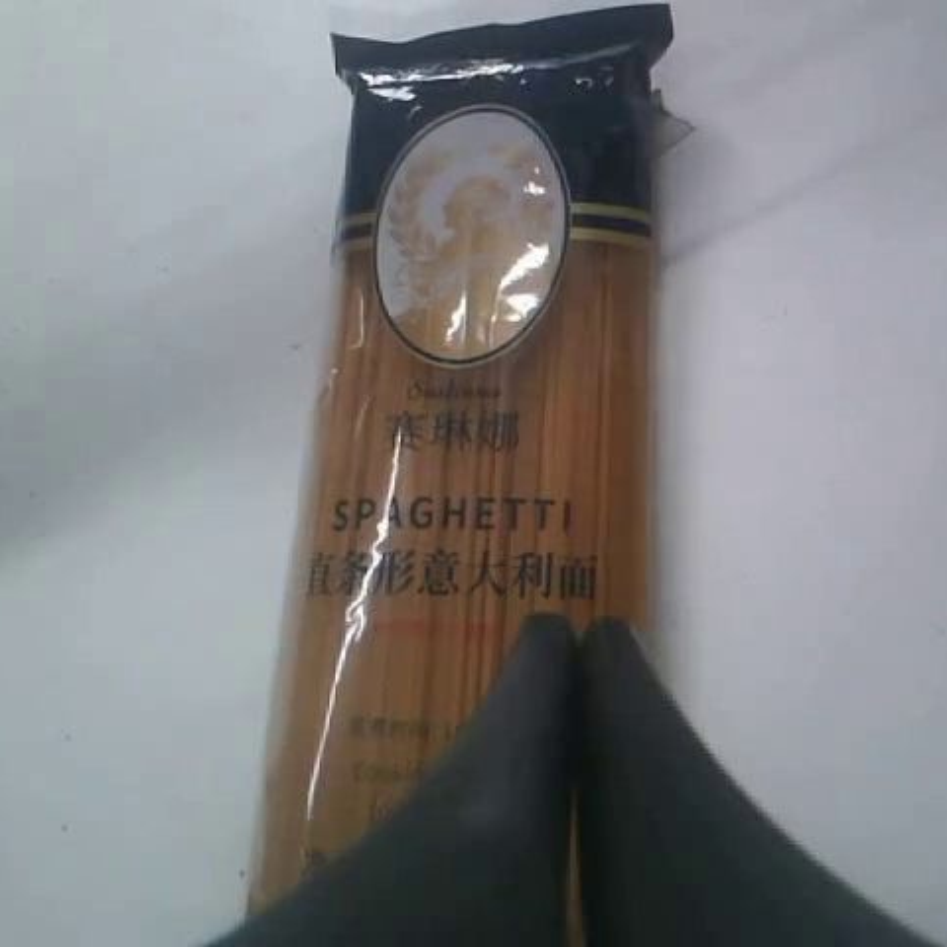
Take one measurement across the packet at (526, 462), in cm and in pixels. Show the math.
Real size ≈ 8.6 cm
Edge pixels: (314, 442), (652, 475)
Size in the image = √((652 - 314)² + (475 - 442)²) = 340 px
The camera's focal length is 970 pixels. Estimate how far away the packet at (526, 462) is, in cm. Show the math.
Distance = focal length · real size / size in the image = 970 · 8.6 / 340 = 24.5 cm
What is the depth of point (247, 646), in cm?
25.7
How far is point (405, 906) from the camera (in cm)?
6.1
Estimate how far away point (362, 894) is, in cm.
6.3
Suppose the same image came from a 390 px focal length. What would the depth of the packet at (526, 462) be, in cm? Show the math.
Distance = focal length · real size / size in the image = 390 · 8.6 / 340 = 9.9 cm
